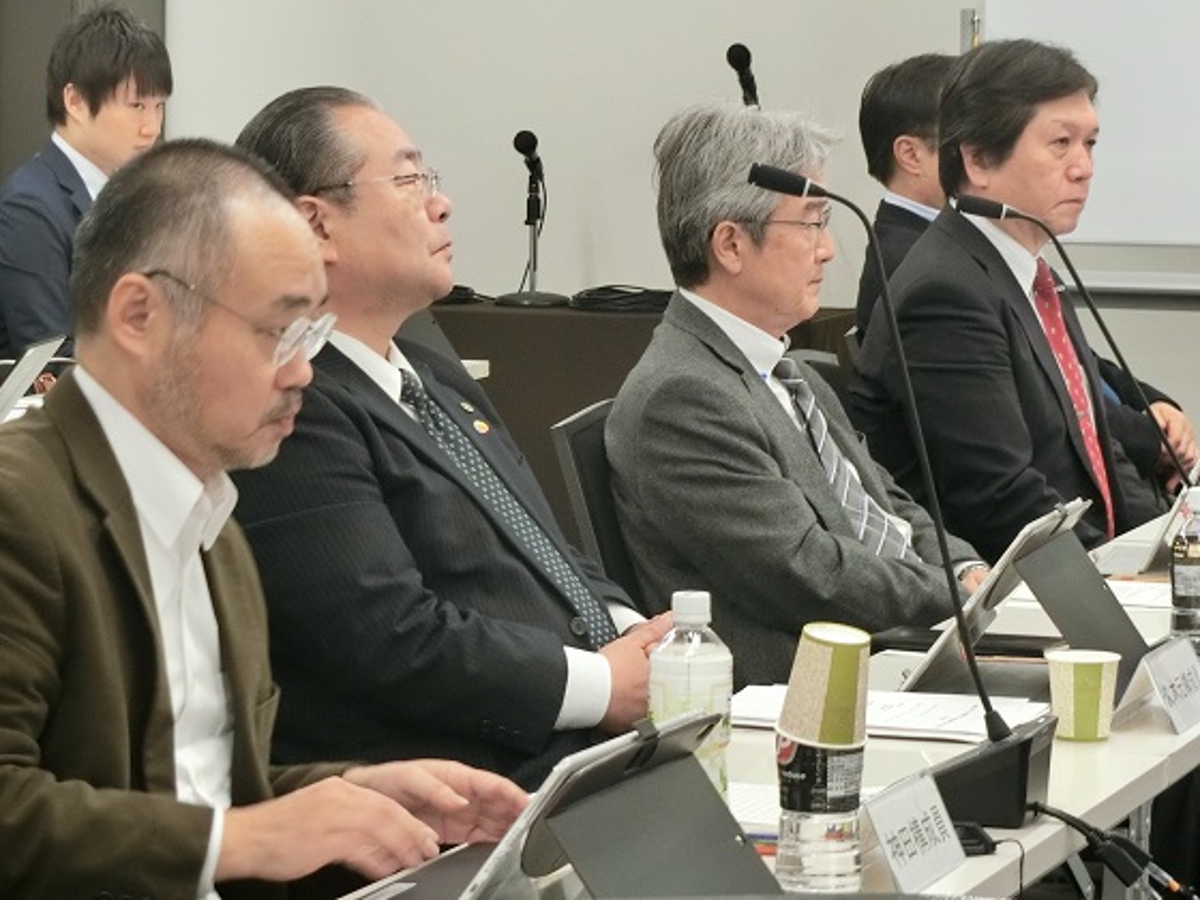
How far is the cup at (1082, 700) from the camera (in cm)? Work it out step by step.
Edges: (1082, 649), (1082, 741)
Actual size across the line of sight ≈ 8.5 cm
Size in pixels = 741 − 649 = 92 px
Focal length ≈ 4940 px
Distance = focal length × actual size / size in pixels = 4940 × 8.5 / 92 = 456.4 cm
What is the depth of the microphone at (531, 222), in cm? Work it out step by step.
Edges: (532, 131), (513, 307)
Actual size across the line of sight ≈ 34.8 cm
Size in pixels = √((532 − 513)² + (307 − 131)²) = 177 px
Distance = focal length × actual size / size in pixels = 4940 × 34.8 / 177 = 971.3 cm
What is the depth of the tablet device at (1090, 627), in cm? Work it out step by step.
Edges: (1030, 551), (1124, 693)
Actual size across the line of sight ≈ 16.7 cm
Size in pixels = √((1124 − 1030)² + (693 − 551)²) = 170 px
Distance = focal length × actual size / size in pixels = 4940 × 16.7 / 170 = 485.3 cm
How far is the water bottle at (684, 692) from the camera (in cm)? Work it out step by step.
Edges: (709, 594), (709, 778)
Actual size across the line of sight ≈ 15.1 cm
Size in pixels = 778 − 594 = 184 px
Distance = focal length × actual size / size in pixels = 4940 × 15.1 / 184 = 405.4 cm
